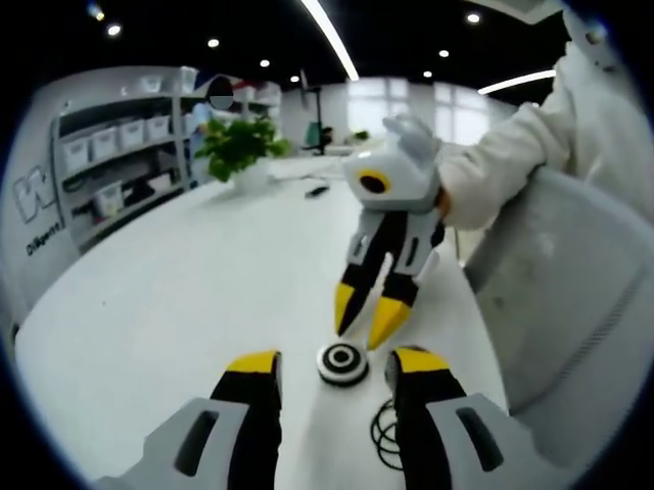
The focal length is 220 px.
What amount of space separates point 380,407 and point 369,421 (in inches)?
0.57

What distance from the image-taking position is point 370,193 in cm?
18.4

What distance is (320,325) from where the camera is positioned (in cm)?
21.7

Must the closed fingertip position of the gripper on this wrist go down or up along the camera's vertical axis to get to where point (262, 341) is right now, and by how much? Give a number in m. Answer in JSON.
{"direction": "down", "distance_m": 0.034}

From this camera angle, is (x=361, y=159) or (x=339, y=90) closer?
(x=361, y=159)

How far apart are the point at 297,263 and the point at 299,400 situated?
207 millimetres

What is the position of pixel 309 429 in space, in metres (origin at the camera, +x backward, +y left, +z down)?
(-0.121, 0.017, 0.134)

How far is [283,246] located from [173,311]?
214mm

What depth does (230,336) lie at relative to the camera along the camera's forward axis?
202 millimetres

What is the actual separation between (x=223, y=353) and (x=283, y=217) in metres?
0.358

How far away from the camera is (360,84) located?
367.0cm

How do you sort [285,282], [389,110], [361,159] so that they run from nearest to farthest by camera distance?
1. [361,159]
2. [285,282]
3. [389,110]

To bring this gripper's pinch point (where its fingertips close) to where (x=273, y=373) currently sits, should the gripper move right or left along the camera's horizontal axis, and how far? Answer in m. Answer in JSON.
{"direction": "left", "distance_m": 0.029}

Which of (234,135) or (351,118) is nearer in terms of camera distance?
(234,135)

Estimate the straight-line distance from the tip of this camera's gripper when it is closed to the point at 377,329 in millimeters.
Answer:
60

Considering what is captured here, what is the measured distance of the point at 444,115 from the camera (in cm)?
354.9

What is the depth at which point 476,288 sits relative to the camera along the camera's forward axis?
26.4cm

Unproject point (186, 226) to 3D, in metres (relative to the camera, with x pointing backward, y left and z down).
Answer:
(-0.513, 0.408, -0.068)

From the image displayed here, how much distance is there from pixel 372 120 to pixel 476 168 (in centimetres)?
464.1

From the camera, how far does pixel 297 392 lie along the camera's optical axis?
0.151m

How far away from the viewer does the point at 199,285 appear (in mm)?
280

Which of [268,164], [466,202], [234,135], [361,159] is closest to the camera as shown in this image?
[361,159]

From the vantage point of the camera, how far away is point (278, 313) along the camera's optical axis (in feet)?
0.765

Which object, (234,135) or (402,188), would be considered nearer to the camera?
(402,188)

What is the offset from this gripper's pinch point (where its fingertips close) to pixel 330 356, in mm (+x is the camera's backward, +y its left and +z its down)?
(-46, 4, 28)

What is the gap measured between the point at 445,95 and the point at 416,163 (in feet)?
16.959

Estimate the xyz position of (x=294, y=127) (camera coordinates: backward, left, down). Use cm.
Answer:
(-399.3, 76.4, -258.7)
